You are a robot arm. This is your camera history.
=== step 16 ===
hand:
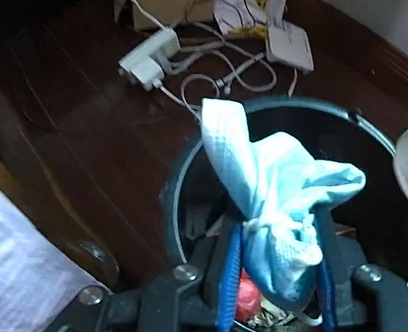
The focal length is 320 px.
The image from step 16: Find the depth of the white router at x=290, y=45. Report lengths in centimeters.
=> approx. 64.5 centimeters
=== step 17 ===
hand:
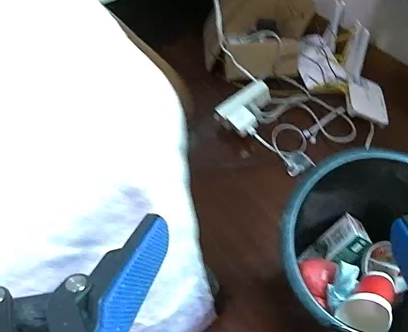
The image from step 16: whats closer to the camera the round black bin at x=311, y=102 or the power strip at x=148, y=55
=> the round black bin
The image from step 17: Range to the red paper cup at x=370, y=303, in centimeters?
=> approx. 29.6 centimeters
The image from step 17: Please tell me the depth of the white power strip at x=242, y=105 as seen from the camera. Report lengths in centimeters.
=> approx. 67.9 centimeters
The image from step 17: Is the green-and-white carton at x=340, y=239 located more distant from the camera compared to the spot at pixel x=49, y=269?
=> yes
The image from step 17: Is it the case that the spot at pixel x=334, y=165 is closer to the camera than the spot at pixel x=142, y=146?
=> no
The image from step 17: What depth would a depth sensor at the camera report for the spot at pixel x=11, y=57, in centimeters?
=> approx. 17.5 centimeters
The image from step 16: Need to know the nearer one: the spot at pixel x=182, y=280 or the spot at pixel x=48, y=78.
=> the spot at pixel x=182, y=280
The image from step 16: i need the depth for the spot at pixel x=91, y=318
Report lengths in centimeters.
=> approx. 6.7 centimeters
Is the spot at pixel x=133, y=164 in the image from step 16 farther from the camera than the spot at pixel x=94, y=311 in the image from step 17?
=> yes
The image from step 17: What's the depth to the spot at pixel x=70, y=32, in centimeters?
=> approx. 18.0 centimeters
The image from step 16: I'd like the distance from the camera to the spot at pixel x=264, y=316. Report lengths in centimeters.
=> approx. 35.2 centimeters
